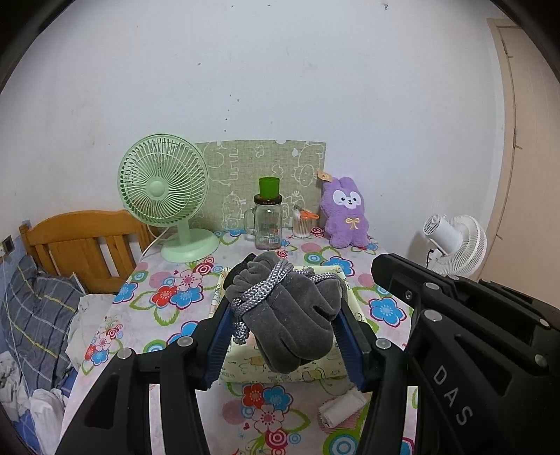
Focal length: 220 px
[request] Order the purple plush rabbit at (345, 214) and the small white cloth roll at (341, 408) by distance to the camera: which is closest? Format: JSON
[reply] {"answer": "small white cloth roll"}
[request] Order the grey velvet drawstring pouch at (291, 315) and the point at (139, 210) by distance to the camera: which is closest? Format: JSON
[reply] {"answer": "grey velvet drawstring pouch at (291, 315)"}
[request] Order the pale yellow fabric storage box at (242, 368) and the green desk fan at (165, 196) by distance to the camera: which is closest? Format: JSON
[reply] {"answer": "pale yellow fabric storage box"}
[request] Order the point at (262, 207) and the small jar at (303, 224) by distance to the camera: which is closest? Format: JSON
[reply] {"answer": "point at (262, 207)"}
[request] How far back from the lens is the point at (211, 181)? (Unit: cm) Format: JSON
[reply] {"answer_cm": 61.4}
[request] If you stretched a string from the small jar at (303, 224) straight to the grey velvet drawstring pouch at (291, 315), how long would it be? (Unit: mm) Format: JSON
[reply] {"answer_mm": 546}
